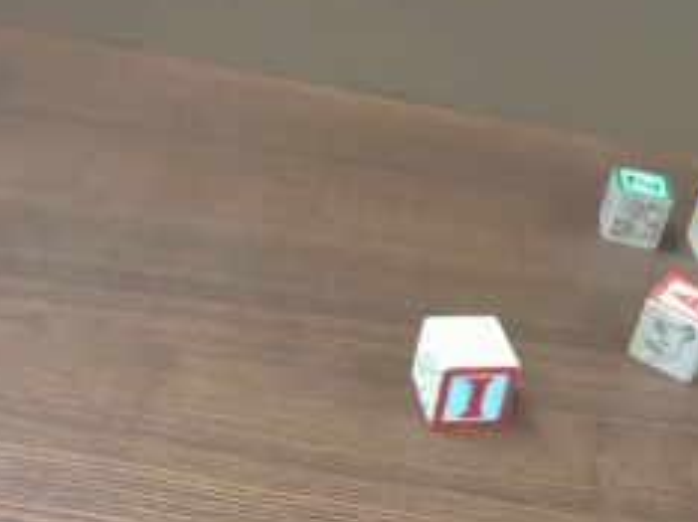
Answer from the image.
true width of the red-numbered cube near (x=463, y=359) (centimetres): 4
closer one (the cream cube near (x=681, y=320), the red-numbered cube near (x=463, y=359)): red-numbered cube
